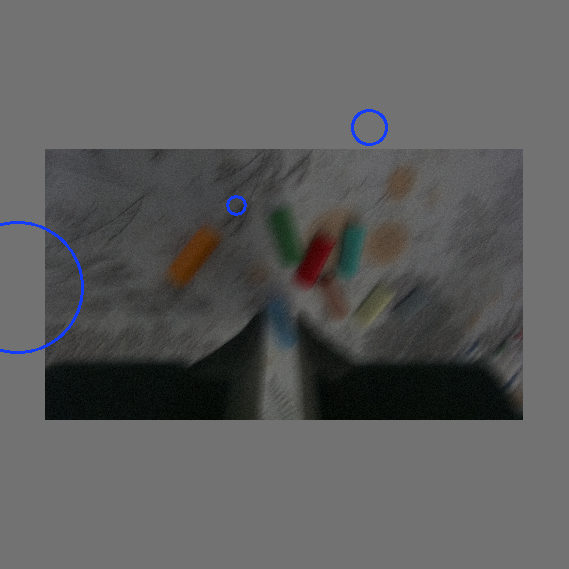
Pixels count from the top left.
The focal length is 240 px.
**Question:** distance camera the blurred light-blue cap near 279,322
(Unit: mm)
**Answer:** 148

